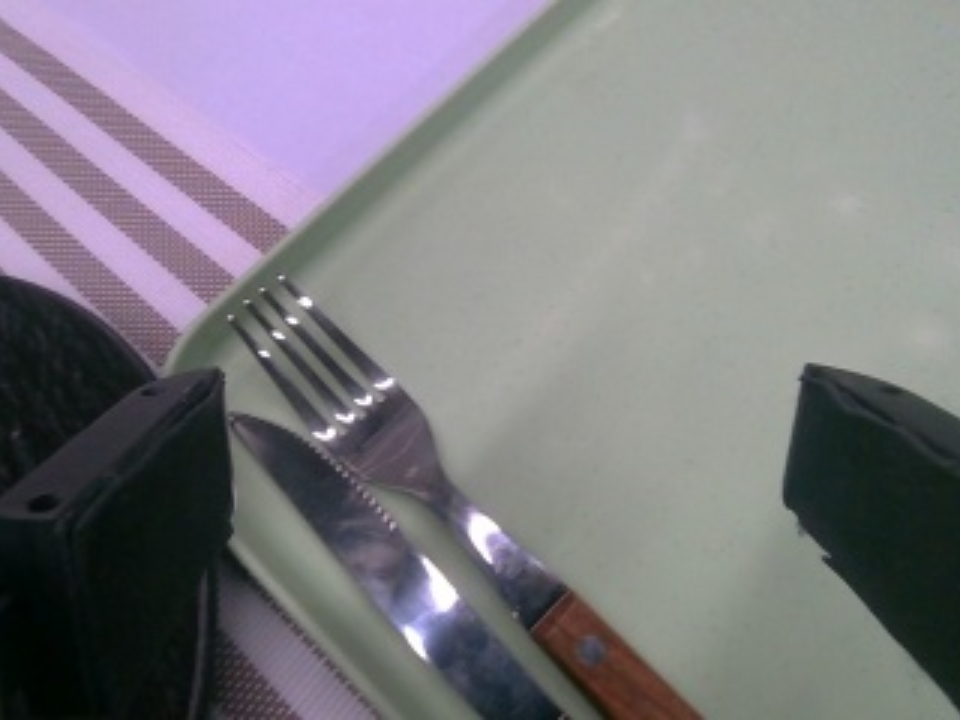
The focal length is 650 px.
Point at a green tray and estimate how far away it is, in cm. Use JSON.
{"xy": [724, 193], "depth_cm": 18.7}
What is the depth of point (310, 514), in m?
0.159
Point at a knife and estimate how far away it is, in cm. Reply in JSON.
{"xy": [412, 592], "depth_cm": 14.9}
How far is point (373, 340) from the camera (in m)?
0.179
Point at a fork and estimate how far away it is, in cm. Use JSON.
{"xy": [367, 424], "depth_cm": 16.9}
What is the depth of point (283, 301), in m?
0.185
